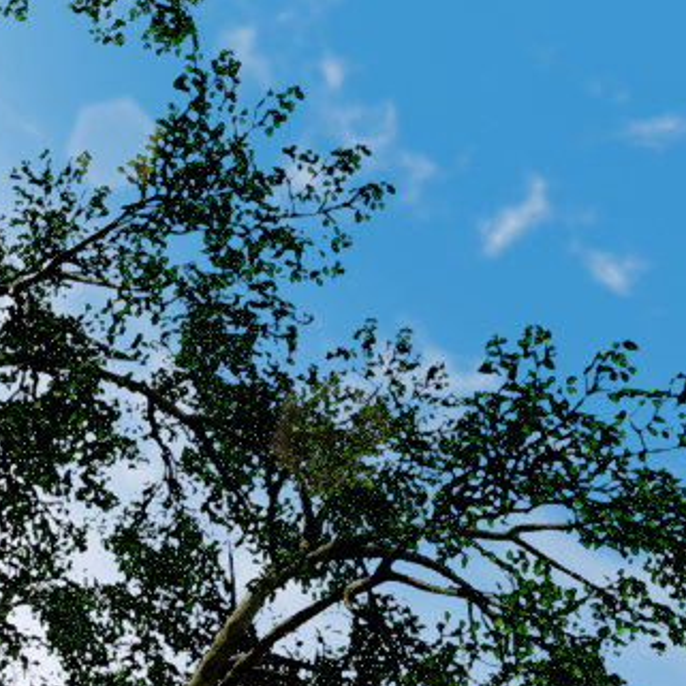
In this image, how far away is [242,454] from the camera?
2643cm

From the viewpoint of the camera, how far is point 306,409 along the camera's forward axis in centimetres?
2688

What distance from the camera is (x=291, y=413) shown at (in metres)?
27.3

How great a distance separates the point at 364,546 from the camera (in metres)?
32.3

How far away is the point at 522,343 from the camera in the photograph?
18079mm

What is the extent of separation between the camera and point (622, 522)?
1964 centimetres

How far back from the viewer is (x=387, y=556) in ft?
72.6

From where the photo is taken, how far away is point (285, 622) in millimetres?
24050
